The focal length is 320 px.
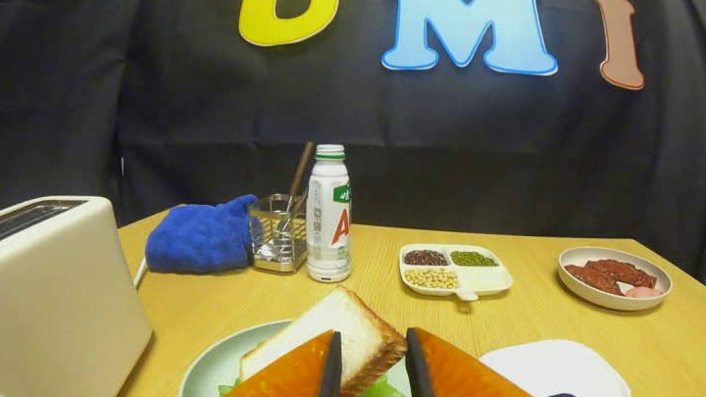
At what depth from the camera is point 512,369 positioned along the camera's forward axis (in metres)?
0.211

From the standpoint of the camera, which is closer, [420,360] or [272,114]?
[420,360]

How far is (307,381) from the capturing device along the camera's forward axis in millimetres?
94

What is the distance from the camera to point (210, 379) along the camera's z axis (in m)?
0.201

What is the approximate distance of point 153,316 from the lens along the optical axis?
308 millimetres

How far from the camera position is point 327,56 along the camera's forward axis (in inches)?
24.68

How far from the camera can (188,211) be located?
505mm

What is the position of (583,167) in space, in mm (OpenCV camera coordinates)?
(465, -77, 527)

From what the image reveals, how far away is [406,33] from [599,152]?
0.484 metres

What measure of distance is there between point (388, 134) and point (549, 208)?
371 millimetres

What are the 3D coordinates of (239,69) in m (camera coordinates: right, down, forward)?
(-0.278, -0.360, 0.689)

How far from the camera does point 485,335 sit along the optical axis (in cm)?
28.7

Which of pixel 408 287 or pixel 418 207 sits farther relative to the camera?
pixel 418 207

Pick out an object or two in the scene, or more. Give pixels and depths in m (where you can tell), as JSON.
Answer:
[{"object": "plate", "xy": [207, 366], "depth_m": 0.212}, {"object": "toaster", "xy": [40, 312]}, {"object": "tray", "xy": [560, 375], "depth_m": 0.189}, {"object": "bottle", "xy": [328, 214], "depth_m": 0.407}, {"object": "counter", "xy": [678, 351]}, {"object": "bread slice", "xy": [356, 320]}]

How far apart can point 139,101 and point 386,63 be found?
752mm

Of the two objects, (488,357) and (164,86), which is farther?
(164,86)

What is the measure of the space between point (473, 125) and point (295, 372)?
22.75 inches

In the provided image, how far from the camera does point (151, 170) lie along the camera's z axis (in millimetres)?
821
